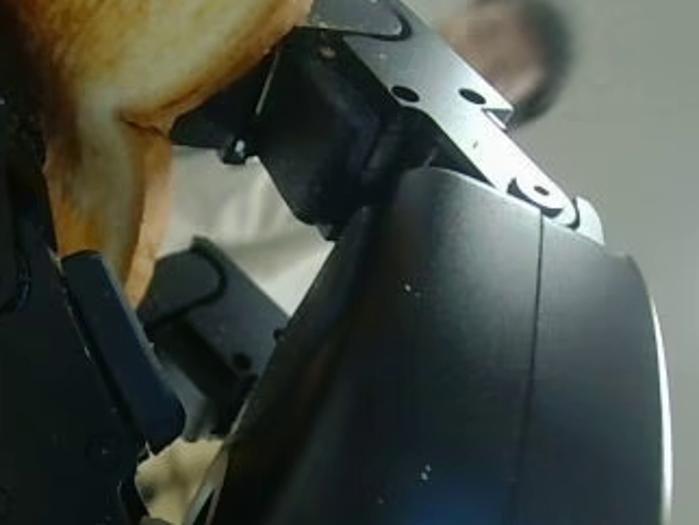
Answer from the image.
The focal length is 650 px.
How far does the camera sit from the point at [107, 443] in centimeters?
6.7 centimetres
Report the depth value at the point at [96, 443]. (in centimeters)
6.7 centimetres
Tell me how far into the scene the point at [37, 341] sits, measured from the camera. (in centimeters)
6.8 centimetres
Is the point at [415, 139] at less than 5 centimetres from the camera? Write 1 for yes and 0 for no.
0
